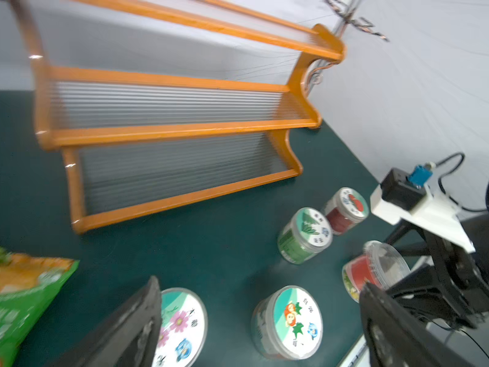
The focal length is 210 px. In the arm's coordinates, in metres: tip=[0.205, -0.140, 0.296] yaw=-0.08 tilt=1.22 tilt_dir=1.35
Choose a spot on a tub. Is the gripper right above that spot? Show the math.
Tub: at (375, 270)
Spot straight below the gripper: (197, 339)
Gap right in the picture: about 0.195 m
Gap up in the picture: about 0.065 m
Picture right, in the arm's axes = (cos(yaw), sin(yaw)) = (cos(-0.08), sin(-0.08)) = (0.997, -0.080)
Picture up, in the arm's axes = (-sin(yaw), cos(yaw)) = (0.080, 0.997)
Move = gap right * picture right + gap up * picture up = 0.195 * (0.997, -0.080) + 0.065 * (0.080, 0.997) = (0.200, 0.049) m
Target = tip + move = (0.205, -0.140) + (0.200, 0.049) = (0.405, -0.091) m
Length of the move = sqrt(0.200^2 + 0.049^2) = 0.206 m
Lined up (within 0.02 m)? 0.206 >= 0.02, so no
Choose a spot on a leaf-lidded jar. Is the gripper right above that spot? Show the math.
Leaf-lidded jar: at (304, 235)
Spot straight below the gripper: (197, 339)
Gap right in the picture: about 0.166 m
Gap up in the picture: about 0.153 m
Picture right, in the arm's axes = (cos(yaw), sin(yaw)) = (cos(-0.08), sin(-0.08)) = (0.997, -0.080)
Picture up, in the arm's axes = (-sin(yaw), cos(yaw)) = (0.080, 0.997)
Move = gap right * picture right + gap up * picture up = 0.166 * (0.997, -0.080) + 0.153 * (0.080, 0.997) = (0.178, 0.139) m
Target = tip + move = (0.205, -0.140) + (0.178, 0.139) = (0.383, -0.001) m
Length of the move = sqrt(0.178^2 + 0.139^2) = 0.226 m
Lined up (within 0.02 m)? 0.226 >= 0.02, so no
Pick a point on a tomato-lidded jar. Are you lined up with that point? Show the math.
Tomato-lidded jar: at (346, 209)
Spot straight below the gripper: (197, 339)
Gap right in the picture: about 0.287 m
Gap up in the picture: about 0.234 m
Picture right, in the arm's axes = (cos(yaw), sin(yaw)) = (cos(-0.08), sin(-0.08)) = (0.997, -0.080)
Picture up, in the arm's axes = (-sin(yaw), cos(yaw)) = (0.080, 0.997)
Move = gap right * picture right + gap up * picture up = 0.287 * (0.997, -0.080) + 0.234 * (0.080, 0.997) = (0.305, 0.210) m
Target = tip + move = (0.205, -0.140) + (0.305, 0.210) = (0.510, 0.070) m
Length of the move = sqrt(0.305^2 + 0.210^2) = 0.370 m
Lined up (within 0.02 m)? 0.370 >= 0.02, so no
